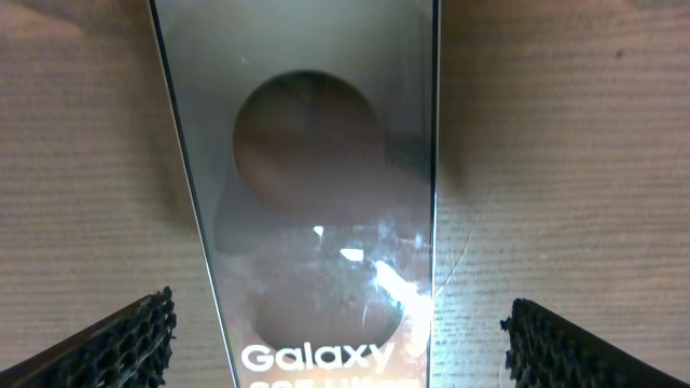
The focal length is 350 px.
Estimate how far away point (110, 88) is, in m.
0.107
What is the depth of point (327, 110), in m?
0.102
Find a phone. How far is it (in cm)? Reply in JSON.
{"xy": [303, 75], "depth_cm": 9.9}
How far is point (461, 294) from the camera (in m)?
0.135
